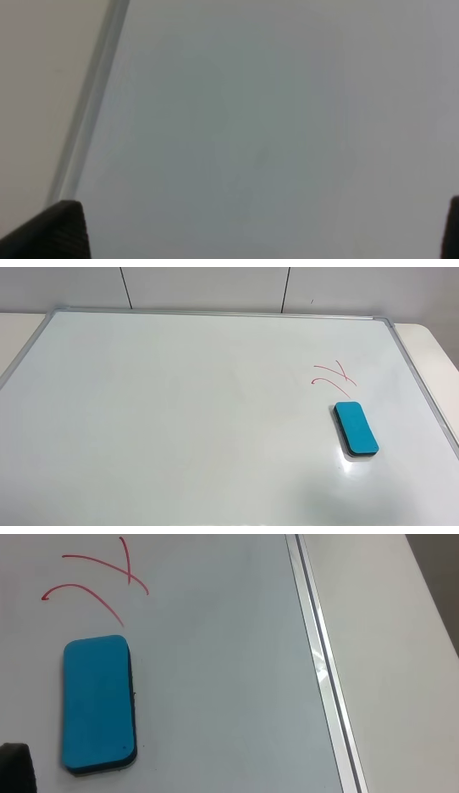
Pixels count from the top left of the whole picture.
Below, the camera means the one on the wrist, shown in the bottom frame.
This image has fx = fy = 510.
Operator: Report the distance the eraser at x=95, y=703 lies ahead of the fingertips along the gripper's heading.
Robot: About 25.8 centimetres.
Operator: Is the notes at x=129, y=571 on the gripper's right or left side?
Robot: Left.
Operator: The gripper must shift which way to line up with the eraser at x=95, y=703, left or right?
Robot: Left.
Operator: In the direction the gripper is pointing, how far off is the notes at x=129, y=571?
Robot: About 41.9 centimetres.
